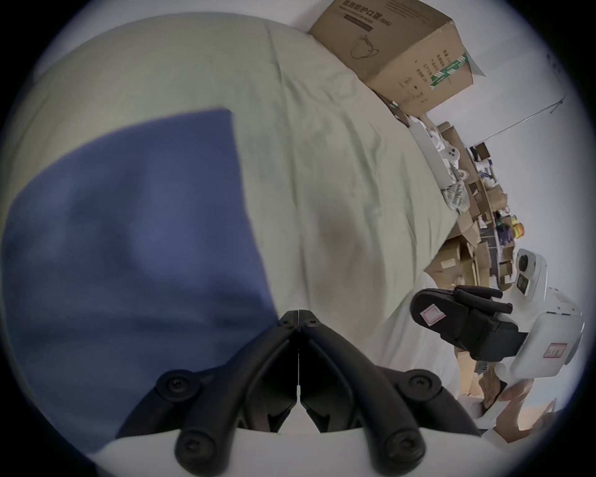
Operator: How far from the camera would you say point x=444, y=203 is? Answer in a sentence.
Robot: From the lens, point x=444, y=203 is about 19.1in away.
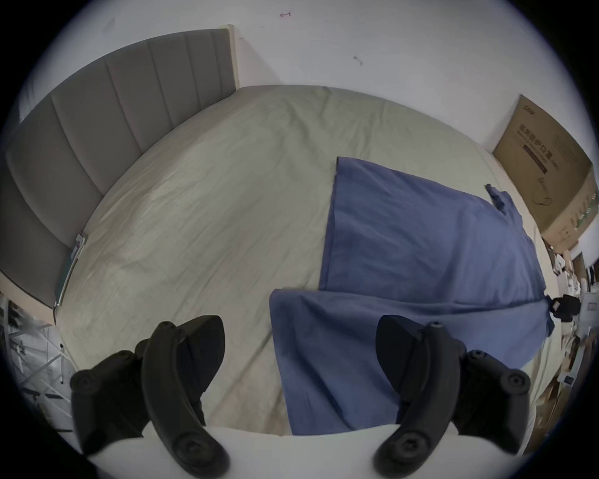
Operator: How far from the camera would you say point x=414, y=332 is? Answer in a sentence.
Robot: From the lens, point x=414, y=332 is about 2.5in away.
